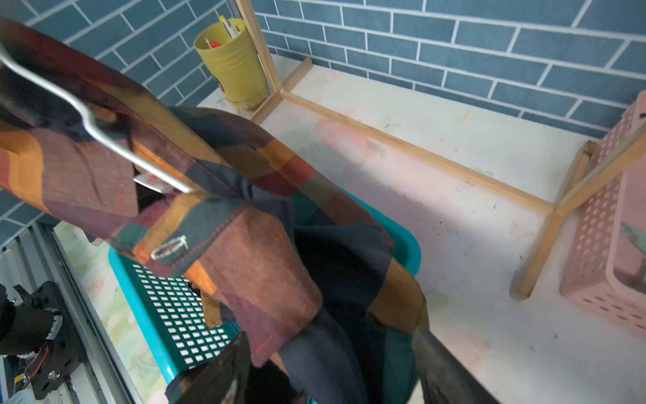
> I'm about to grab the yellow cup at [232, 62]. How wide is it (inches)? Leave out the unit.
4.1
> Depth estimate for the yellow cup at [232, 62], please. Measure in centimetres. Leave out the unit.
47.5
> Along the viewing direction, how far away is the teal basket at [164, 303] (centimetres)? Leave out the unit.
29.0
